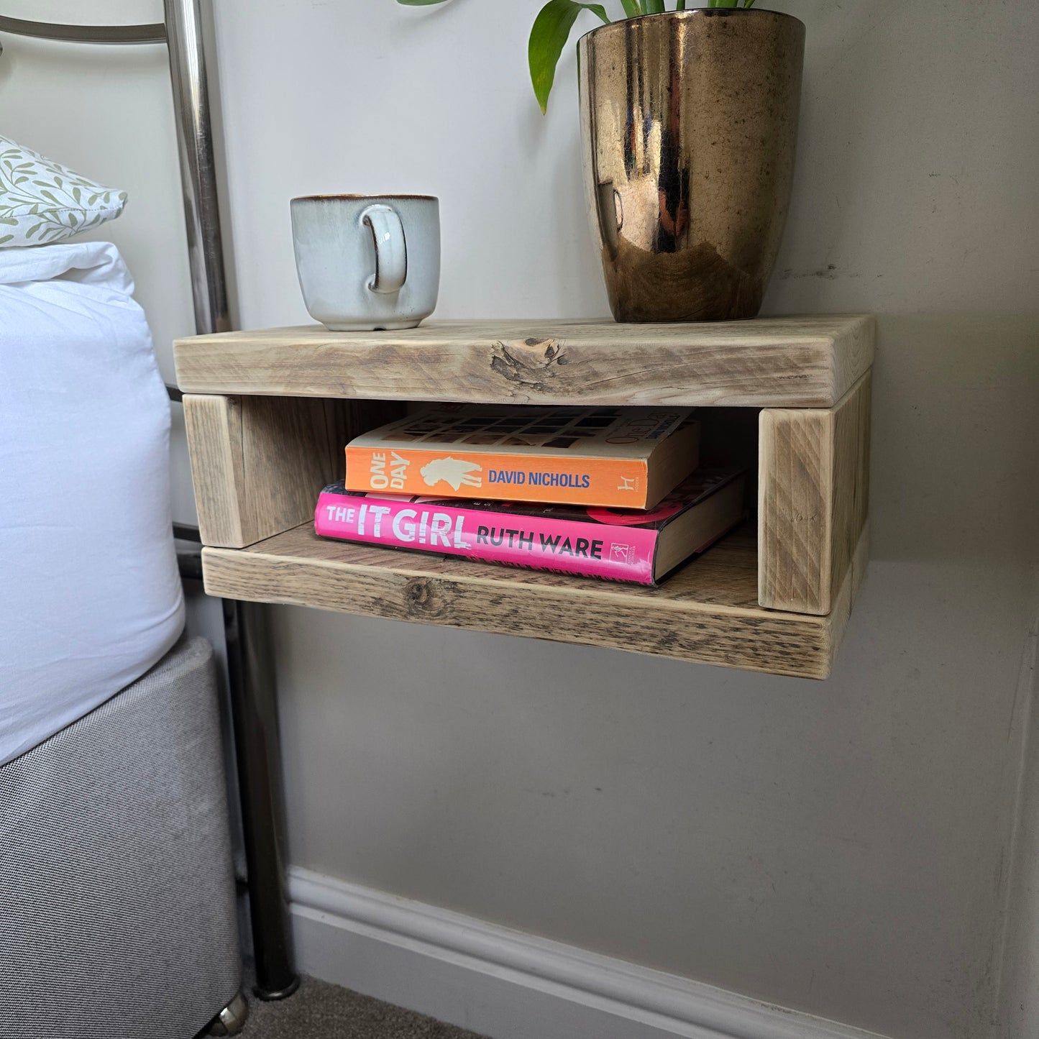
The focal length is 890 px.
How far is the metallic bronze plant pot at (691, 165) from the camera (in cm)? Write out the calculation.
Edges: (691, 9), (691, 322)
True span ≈ 19.6 cm
Span in pixels = 322 - 9 = 313 px
Distance = focal length × true span / span in pixels = 890 × 19.6 / 313 = 55.7 cm
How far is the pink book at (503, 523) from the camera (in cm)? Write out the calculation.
Edges: (315, 531), (744, 512)
True span ≈ 27.8 cm
Span in pixels = √((744 - 315)² + (531 - 512)²) = 429 px
Distance = focal length × true span / span in pixels = 890 × 27.8 / 429 = 57.7 cm
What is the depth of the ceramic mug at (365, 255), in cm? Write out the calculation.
Edges: (295, 261), (440, 261)
True span ≈ 10.0 cm
Span in pixels = 440 - 295 = 145 px
Distance = focal length × true span / span in pixels = 890 × 10.0 / 145 = 61.4 cm
